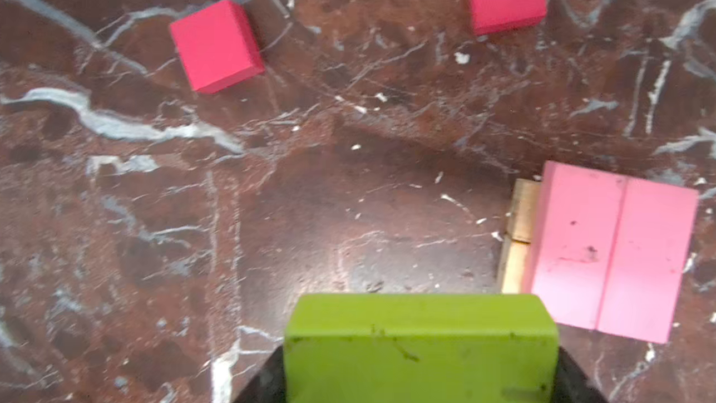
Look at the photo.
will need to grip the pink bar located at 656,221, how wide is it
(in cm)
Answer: 2.9 cm
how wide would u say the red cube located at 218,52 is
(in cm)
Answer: 3.3 cm
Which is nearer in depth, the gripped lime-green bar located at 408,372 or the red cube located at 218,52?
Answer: the gripped lime-green bar
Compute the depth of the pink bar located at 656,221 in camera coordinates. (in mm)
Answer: 150 mm
